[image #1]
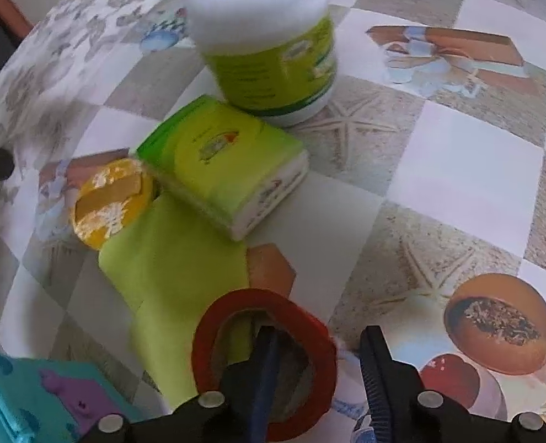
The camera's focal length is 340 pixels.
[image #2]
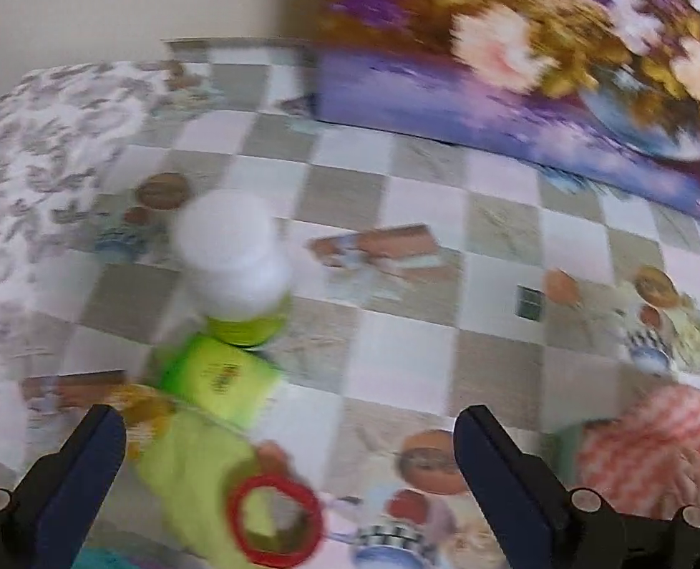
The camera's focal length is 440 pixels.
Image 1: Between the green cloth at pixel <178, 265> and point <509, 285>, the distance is 14 centimeters.
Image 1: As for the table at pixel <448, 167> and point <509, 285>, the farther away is the table at pixel <448, 167>.
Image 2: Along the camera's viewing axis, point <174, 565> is 21 centimeters out.
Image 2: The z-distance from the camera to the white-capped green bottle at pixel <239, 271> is 20 centimeters.
